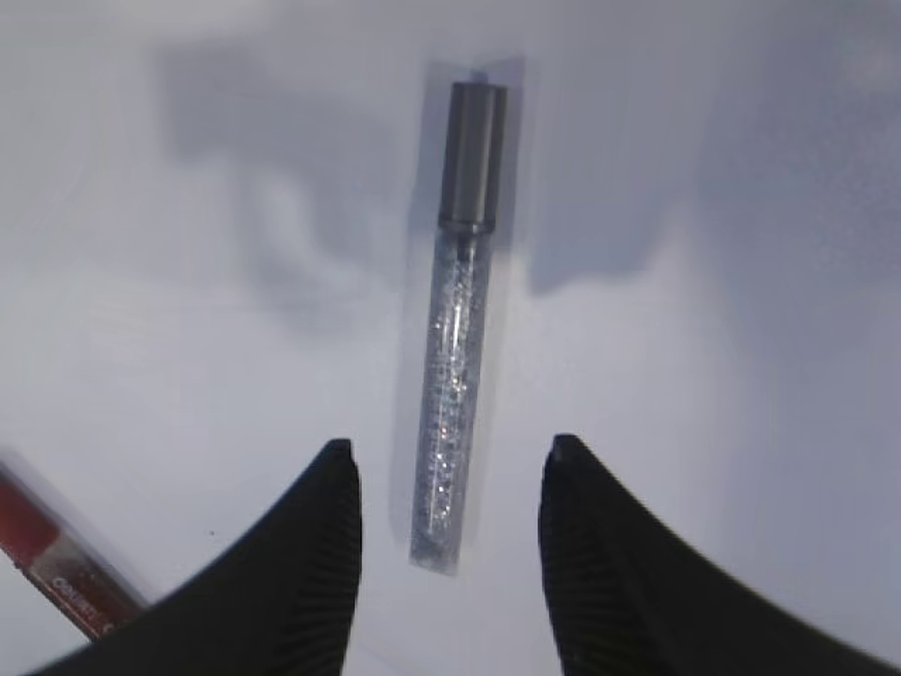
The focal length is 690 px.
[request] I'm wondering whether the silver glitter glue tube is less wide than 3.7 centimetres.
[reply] Yes.
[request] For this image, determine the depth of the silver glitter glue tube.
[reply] 16.4 centimetres.
